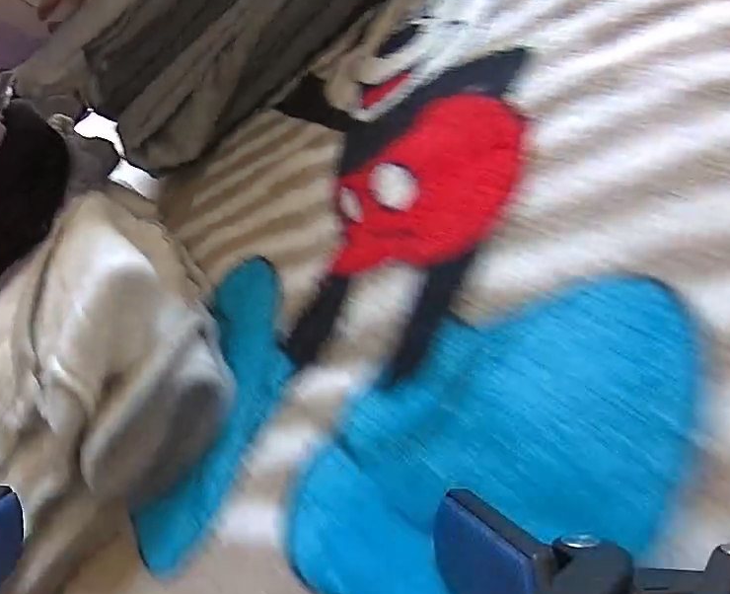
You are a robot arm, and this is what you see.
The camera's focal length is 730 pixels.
- sensor-to-surface at column 10, row 44 distance: 0.32 m.
- sensor-to-surface at column 541, row 394 distance: 0.16 m.
- sensor-to-surface at column 383, row 545 distance: 0.16 m.
- sensor-to-surface at column 348, row 61 distance: 0.34 m.
- sensor-to-surface at column 23, row 412 distance: 0.25 m.
